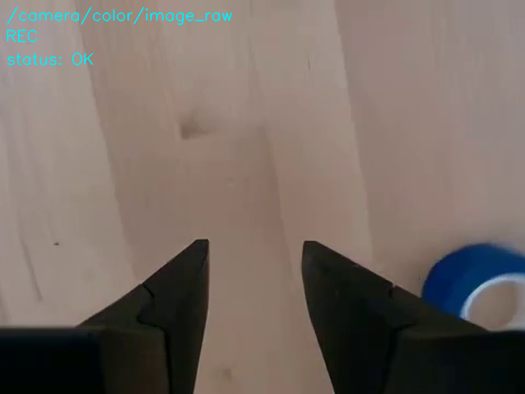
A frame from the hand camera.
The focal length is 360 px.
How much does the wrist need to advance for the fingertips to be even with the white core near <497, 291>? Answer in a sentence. For the fingertips to be even with the white core near <497, 291>, the arm must advance 6.3cm.
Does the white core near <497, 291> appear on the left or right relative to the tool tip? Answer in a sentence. With respect to the fingers, the white core near <497, 291> is located on the right.
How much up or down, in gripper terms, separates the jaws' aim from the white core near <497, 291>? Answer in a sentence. In the end effector frame, the vertical misalignment between the approach axis and the white core near <497, 291> is 5.8cm down.
